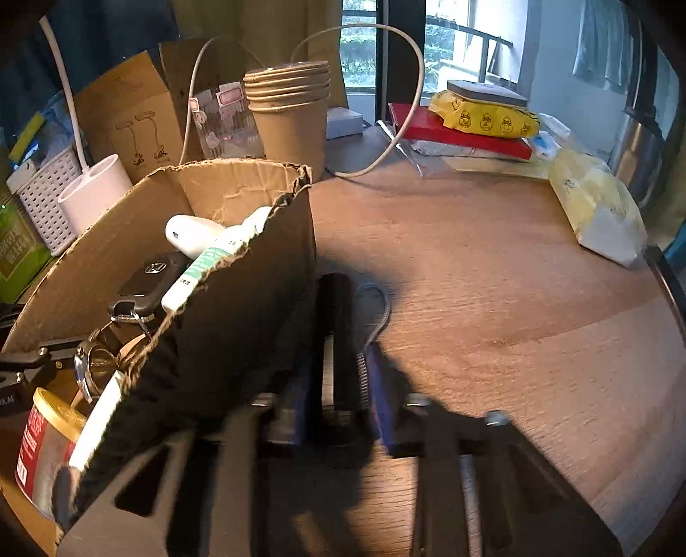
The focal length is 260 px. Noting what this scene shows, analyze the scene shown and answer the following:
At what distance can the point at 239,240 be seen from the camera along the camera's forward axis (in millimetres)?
117

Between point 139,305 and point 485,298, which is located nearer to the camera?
point 139,305

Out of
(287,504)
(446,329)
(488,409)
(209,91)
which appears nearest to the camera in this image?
(287,504)

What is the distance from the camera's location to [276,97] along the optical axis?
0.161 m

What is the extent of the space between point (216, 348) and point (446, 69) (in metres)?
2.536

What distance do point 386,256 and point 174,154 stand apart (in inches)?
9.99

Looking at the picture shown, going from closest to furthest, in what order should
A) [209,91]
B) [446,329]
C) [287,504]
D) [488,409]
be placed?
1. [287,504]
2. [488,409]
3. [446,329]
4. [209,91]

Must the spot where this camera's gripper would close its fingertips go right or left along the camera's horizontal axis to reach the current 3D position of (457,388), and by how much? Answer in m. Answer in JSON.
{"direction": "right", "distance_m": 0.059}

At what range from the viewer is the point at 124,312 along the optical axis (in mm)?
97

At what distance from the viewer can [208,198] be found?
162 millimetres

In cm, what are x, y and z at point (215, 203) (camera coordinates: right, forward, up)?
(-8.4, 16.3, 5.3)

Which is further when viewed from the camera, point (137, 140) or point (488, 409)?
point (137, 140)

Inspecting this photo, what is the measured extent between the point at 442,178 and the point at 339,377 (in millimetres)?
222

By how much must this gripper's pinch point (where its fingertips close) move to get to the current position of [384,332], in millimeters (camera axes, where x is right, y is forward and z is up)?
(24, 10, 8)

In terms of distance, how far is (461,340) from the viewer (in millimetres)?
132

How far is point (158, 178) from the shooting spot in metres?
0.147

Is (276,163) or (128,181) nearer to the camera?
(276,163)

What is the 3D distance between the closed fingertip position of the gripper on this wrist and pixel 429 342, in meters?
0.048

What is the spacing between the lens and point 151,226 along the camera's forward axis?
15.4cm

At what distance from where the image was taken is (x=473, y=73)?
4.701 feet

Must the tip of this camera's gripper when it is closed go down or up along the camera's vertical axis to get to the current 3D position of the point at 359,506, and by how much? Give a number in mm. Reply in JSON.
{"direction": "down", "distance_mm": 62}

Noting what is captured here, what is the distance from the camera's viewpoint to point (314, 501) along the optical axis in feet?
0.280

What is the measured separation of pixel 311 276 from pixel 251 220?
0.050 meters

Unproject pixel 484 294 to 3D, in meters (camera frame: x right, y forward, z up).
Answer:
(0.093, 0.150, -0.009)

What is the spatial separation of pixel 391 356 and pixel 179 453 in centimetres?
10.6

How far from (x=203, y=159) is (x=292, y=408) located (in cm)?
30.3

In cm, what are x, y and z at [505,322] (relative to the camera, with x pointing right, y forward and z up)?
(10.1, 13.6, -2.6)
